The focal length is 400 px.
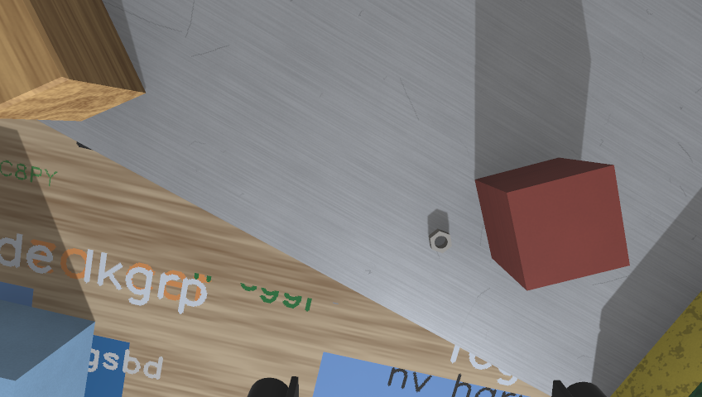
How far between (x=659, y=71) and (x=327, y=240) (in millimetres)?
171

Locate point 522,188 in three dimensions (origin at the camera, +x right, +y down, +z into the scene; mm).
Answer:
(65, -4, 149)

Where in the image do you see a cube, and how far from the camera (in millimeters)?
(554, 221), 151 millimeters

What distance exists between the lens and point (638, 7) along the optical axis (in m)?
0.175

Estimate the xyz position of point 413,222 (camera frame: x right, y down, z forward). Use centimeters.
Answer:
(3.0, 1.2, 19.2)

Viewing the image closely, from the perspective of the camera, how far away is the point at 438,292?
19.8 cm

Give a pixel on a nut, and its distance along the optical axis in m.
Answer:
(442, 246), 0.191 m

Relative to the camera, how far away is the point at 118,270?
199 millimetres

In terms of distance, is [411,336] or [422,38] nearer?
[422,38]

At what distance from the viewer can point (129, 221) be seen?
194 mm

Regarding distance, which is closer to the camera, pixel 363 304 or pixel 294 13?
pixel 294 13

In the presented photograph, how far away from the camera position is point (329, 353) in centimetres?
20.6

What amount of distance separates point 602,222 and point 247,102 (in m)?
0.156

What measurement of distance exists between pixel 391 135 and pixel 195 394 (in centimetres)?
16.9

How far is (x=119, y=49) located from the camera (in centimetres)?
17.3

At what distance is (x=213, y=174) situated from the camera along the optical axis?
0.620 feet

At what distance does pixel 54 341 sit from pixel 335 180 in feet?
0.488

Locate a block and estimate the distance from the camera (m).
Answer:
(61, 60), 0.132 m

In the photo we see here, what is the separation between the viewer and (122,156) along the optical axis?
188 millimetres
